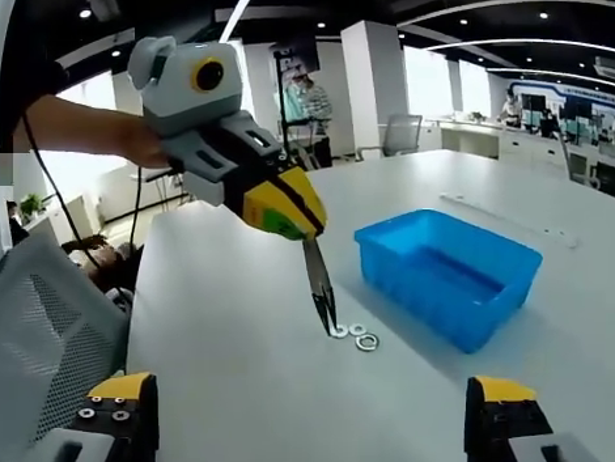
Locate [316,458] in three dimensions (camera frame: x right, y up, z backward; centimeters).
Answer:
(0.4, -13.4, -12.3)

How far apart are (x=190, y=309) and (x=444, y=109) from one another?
5794 mm

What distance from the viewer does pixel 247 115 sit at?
217 millimetres

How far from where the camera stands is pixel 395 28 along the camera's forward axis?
11.680 ft

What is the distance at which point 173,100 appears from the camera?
16.1 cm

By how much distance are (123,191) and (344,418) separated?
15.455ft

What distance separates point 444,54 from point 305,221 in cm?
622.9

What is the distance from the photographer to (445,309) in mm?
191

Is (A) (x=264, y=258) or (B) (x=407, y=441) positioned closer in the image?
(B) (x=407, y=441)

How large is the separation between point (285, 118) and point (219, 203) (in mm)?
1919

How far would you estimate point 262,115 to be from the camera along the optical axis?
13.351 feet

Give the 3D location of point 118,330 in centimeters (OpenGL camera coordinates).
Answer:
(-22.2, -11.0, -25.2)

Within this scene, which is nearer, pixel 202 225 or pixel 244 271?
pixel 244 271

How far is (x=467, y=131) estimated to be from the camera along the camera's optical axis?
8.918ft

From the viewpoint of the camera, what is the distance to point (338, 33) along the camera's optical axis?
4017mm

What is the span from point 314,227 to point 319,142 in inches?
103.35

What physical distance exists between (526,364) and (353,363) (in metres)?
0.145

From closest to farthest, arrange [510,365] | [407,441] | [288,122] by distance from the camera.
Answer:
[407,441] < [510,365] < [288,122]

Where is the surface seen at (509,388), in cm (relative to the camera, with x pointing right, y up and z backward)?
(7.7, -5.8, -7.1)

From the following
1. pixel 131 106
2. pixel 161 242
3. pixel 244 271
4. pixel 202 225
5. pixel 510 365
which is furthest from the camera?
pixel 131 106

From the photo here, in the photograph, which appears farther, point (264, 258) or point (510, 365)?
point (264, 258)

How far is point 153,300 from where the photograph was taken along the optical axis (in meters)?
0.306

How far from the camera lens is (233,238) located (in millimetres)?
453
